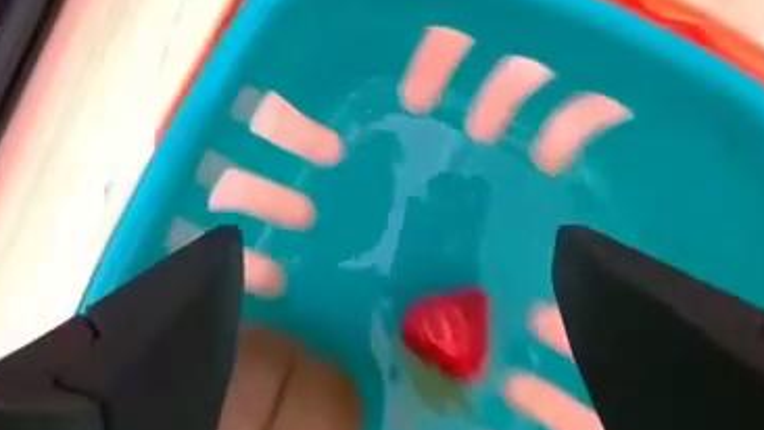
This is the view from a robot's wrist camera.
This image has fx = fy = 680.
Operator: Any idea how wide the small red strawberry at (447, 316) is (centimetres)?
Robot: 2.8 centimeters
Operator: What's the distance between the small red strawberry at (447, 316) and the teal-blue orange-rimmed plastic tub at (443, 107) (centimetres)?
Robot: 7.4 centimeters
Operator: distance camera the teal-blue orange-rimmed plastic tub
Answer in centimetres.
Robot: 24.8 centimeters
